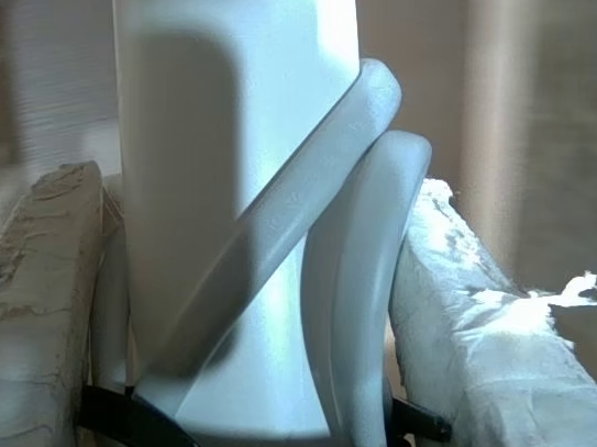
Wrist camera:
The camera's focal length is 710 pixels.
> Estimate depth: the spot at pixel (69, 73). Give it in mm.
~338mm.
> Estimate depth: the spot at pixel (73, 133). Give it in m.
~0.350m.
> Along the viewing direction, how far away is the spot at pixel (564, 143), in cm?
~43.1cm.
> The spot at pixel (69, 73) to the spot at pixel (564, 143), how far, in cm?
~28.1cm.
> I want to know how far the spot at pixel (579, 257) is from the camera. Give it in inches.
~17.6in.
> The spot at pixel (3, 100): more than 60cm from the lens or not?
No.
